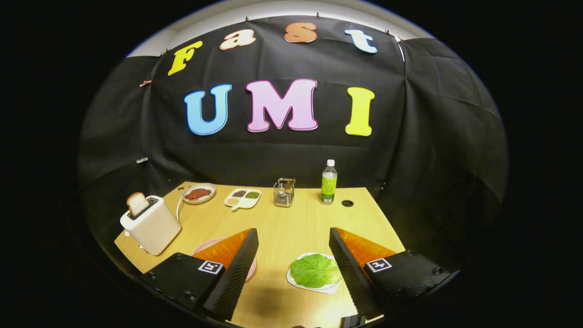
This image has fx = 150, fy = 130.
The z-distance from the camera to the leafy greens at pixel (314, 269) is 29.1 centimeters.
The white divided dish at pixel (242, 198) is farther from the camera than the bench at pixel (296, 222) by 13.6 centimeters.
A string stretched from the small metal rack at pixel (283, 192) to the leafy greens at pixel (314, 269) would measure 37.2 centimeters.
